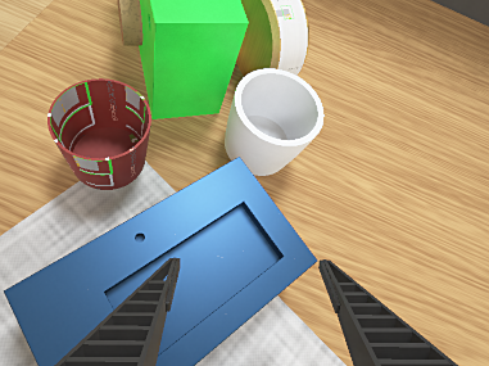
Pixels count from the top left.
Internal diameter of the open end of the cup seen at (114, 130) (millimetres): 58
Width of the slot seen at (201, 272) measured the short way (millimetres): 41
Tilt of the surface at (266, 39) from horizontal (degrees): 89
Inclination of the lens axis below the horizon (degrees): 63
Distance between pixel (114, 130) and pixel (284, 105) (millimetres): 139
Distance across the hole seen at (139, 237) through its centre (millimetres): 5
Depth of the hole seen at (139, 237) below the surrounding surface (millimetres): 5
